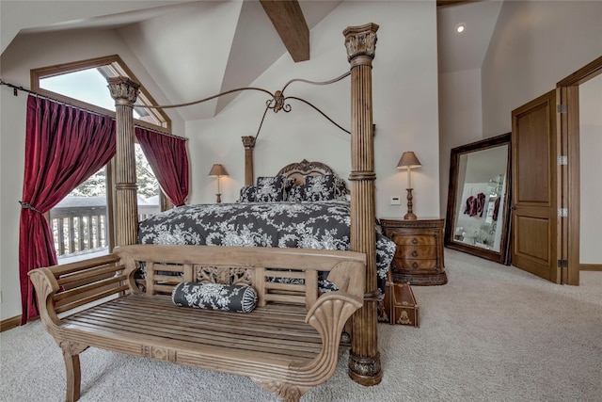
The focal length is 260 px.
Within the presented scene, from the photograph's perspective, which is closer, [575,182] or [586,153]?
[575,182]

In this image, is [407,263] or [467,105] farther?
[467,105]

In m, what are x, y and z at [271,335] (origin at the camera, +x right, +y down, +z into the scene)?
(-0.15, 0.66, 1.27)

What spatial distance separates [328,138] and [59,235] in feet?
11.7

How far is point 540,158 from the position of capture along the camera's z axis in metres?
3.04

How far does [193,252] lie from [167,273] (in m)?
0.36

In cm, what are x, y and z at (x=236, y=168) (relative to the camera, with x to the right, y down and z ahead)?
(-108, -55, 433)

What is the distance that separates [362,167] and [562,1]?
143 inches

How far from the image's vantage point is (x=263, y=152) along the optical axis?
4.16 meters

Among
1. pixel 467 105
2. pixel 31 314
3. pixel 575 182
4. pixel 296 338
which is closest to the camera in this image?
pixel 296 338

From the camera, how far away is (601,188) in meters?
3.21

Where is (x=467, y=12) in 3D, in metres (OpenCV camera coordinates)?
(2.63, -2.98, 4.07)

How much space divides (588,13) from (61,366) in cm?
549

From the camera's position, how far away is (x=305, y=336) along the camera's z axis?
1245mm

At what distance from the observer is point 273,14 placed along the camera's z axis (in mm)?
2838

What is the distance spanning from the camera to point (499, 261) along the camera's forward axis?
3.63 m

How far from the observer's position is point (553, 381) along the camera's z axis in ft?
4.64

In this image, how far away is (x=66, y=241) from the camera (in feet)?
9.78

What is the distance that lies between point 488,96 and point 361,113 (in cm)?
435

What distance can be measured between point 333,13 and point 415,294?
3996 millimetres

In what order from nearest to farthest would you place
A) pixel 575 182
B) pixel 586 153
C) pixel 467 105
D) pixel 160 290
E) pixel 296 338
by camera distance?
1. pixel 296 338
2. pixel 160 290
3. pixel 575 182
4. pixel 586 153
5. pixel 467 105

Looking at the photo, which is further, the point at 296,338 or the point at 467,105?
the point at 467,105

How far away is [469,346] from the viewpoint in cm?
175
